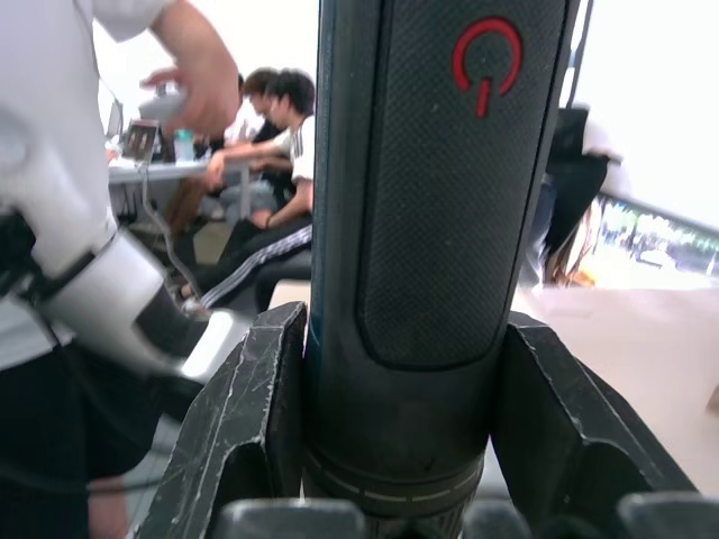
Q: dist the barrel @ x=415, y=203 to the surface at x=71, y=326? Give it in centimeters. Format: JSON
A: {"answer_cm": 26.0}
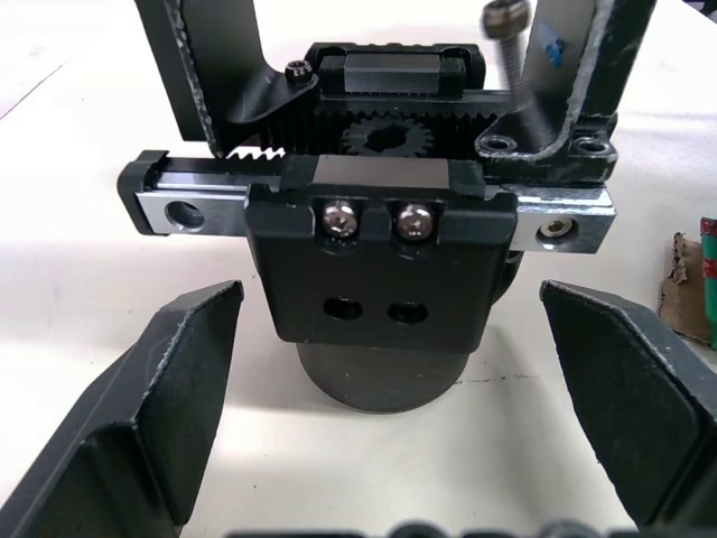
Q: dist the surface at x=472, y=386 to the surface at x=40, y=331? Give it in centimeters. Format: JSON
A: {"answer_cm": 12.0}
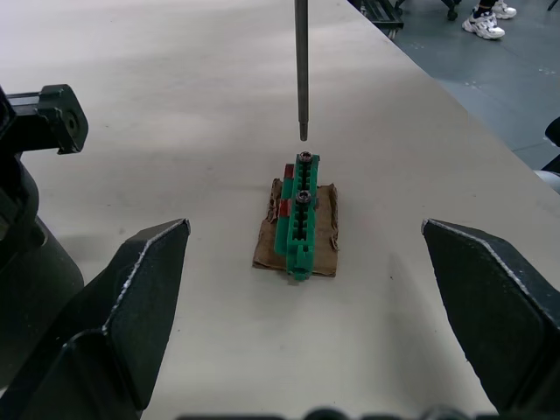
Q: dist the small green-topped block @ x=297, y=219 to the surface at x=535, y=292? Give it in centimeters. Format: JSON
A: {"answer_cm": 6.7}
